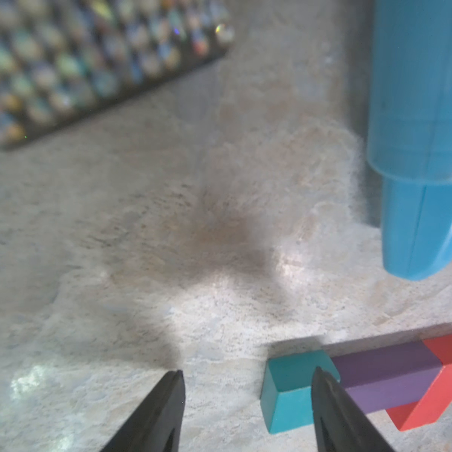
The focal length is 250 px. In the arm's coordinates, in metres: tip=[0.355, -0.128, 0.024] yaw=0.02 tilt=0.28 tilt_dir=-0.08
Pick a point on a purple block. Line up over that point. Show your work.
Purple block: pixel (388, 375)
Spot straight below the gripper: (243, 352)
Gap right in the picture ≈ 0.066 m
Gap up in the picture ≈ -0.020 m
Picture right, in the arm's axes = (cos(yaw), sin(yaw)) = (cos(0.02), sin(0.02)) = (1.000, 0.020)
Picture up, in the arm's axes = (-sin(yaw), cos(yaw)) = (-0.020, 1.000)
Move = gap right × picture right + gap up × picture up = 0.066 × (1.000, 0.020) + (-0.020) × (-0.020, 1.000) = (0.066, -0.019) m
Target = tip + move = (0.355, -0.128) + (0.066, -0.019) = (0.421, -0.147) m
Distance to move = √(0.066² + (-0.019)²) = 0.069 m
Already lined up (within 0.02 m)? 0.069 ≥ 0.02, so no
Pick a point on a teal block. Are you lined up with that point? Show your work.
Teal block: pixel (286, 402)
Spot straight below the gripper: (243, 352)
Gap right in the picture ≈ 0.015 m
Gap up in the picture ≈ -0.017 m
Picture right, in the arm's axes = (cos(yaw), sin(yaw)) = (cos(0.02), sin(0.02)) = (1.000, 0.020)
Picture up, in the arm's axes = (-sin(yaw), cos(yaw)) = (-0.020, 1.000)
Move = gap right × picture right + gap up × picture up = 0.015 × (1.000, 0.020) + (-0.017) × (-0.020, 1.000) = (0.015, -0.017) m
Target = tip + move = (0.355, -0.128) + (0.015, -0.017) = (0.370, -0.145) m
Distance to move = √(0.015² + (-0.017)²) = 0.023 m
Lined up (within 0.02 m)? 0.023 ≥ 0.02, so no
